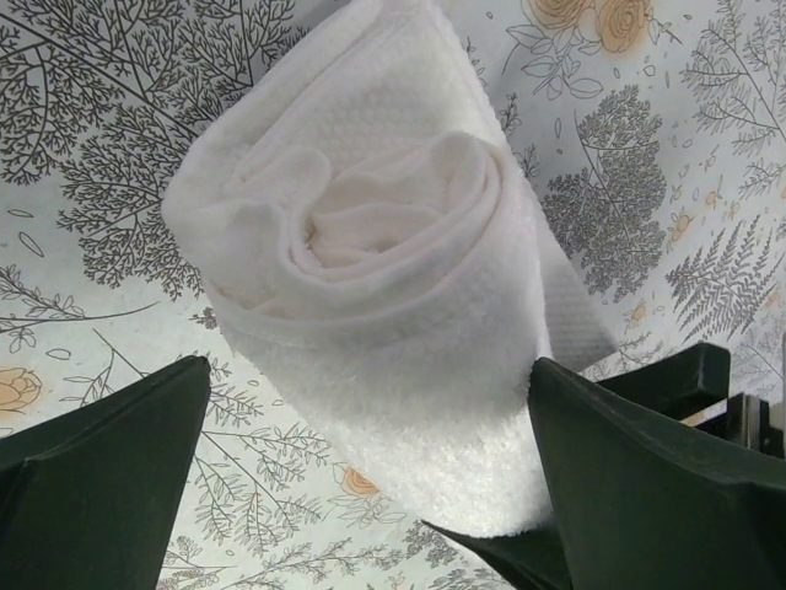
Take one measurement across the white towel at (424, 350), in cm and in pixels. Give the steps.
True size ≈ 18.2 cm
Opposite edges: (278, 64), (516, 531)
Size in the image = √((516 − 278)² + (531 − 64)²) = 524 px
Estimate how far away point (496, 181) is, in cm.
13.1
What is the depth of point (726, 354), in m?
0.186
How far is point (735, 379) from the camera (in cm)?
46.1
